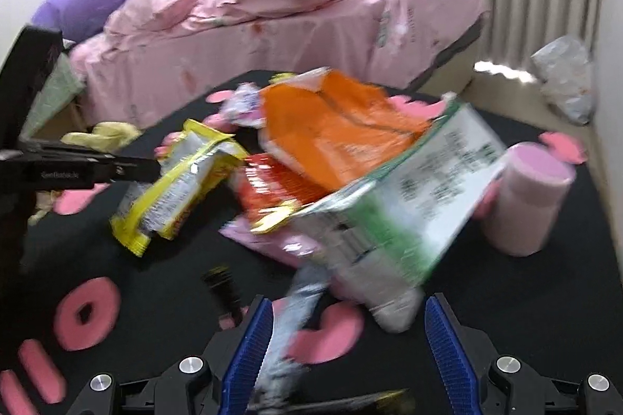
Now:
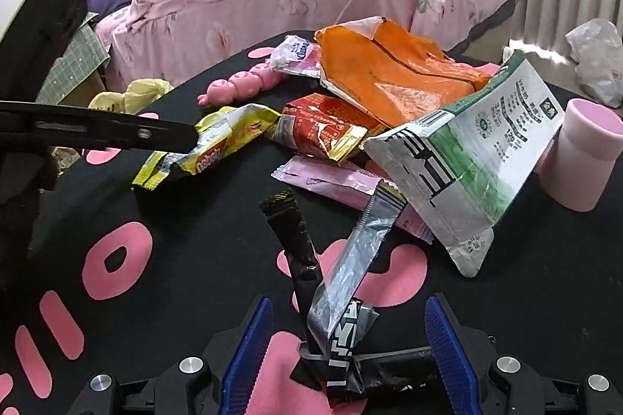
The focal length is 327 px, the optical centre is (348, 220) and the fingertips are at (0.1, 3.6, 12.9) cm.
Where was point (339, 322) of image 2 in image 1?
[266, 381]
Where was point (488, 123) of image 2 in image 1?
[413, 184]
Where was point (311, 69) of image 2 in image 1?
[261, 121]
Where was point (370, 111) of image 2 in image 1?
[307, 172]
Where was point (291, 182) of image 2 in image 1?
[238, 240]
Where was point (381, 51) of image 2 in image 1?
[325, 104]
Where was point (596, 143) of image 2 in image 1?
[533, 192]
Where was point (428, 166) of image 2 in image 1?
[345, 238]
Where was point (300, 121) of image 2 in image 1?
[245, 183]
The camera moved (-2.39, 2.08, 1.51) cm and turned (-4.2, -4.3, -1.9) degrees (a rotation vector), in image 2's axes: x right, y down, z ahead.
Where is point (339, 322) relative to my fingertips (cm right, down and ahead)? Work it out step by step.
Match in image 1: (266, 381)
Lens distortion: too large to triangulate
Depth ≈ 11.8 cm
Right of the camera = (x - centre x) × depth / focal length = (339 - 348) × 11.8 / 327 = -0.3 cm
Down from the camera = (y - centre y) × depth / focal length = (322 - 220) × 11.8 / 327 = 3.7 cm
From the fingertips = (right, down, depth) - fingertips = (-0.3, 3.7, 11.8) - (0.1, 3.6, 12.9) = (-0.4, 0.1, -1.1) cm
Between the fingers? yes
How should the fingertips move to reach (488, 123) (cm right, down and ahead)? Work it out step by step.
Match in image 1: (413, 184)
Lens distortion: too large to triangulate
Depth ≈ 16.3 cm
Right of the camera ≈ 7.7 cm
Down from the camera ≈ -5.4 cm
From the fingertips = (right, down, depth) - fingertips = (7.7, -5.4, 16.3) - (0.1, 3.6, 12.9) = (7.6, -9.0, 3.4) cm
Between the fingers? no
